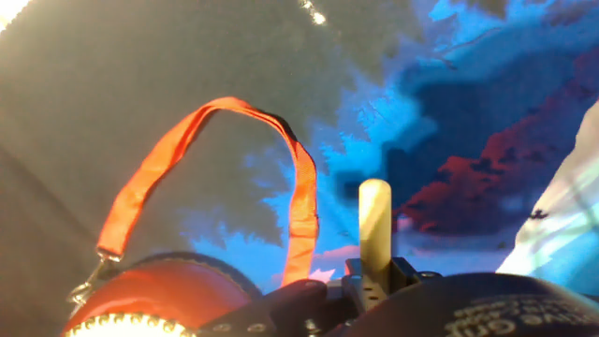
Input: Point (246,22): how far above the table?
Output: 0.0 in.
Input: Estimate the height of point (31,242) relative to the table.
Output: 0.0 in.
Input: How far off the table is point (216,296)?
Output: 2.1 in.
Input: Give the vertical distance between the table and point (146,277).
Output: 2.1 in.
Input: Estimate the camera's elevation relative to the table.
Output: 14.9 in.
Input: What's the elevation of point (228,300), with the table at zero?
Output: 1.9 in.
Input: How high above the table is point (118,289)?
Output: 2.7 in.
